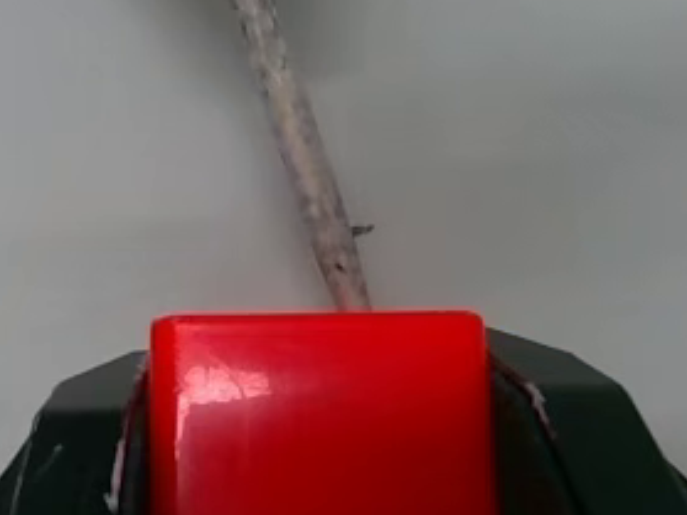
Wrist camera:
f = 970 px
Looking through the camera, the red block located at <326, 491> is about 3.1 inches away.
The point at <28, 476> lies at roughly 2.6 inches from the camera.
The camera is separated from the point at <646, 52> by 5.1 inches.
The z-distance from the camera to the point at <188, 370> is 3.2 inches.
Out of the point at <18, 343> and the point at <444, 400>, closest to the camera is the point at <444, 400>.
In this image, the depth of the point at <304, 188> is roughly 4.4 inches.
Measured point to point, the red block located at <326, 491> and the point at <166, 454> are 0.5 inches apart.
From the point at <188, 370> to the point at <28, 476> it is 0.7 inches.
